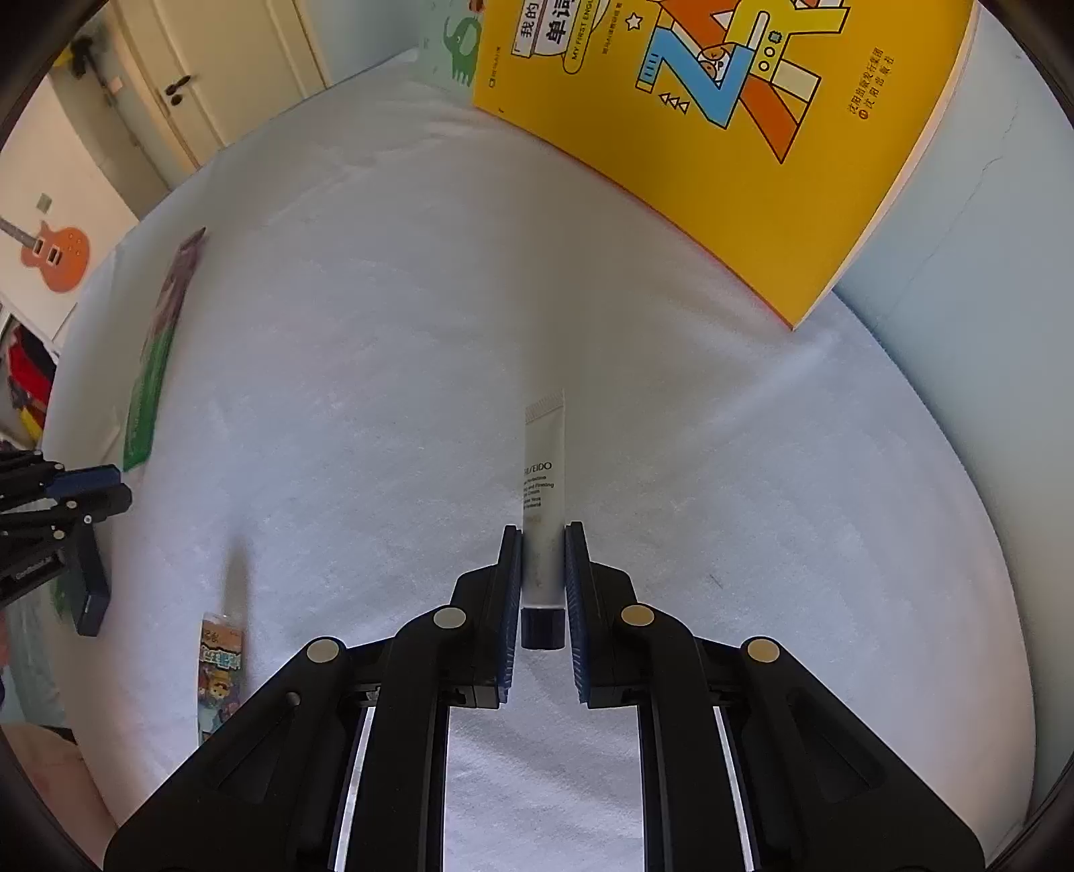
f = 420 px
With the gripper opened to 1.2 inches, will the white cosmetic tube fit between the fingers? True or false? true
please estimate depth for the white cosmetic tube approx. 5.0 inches
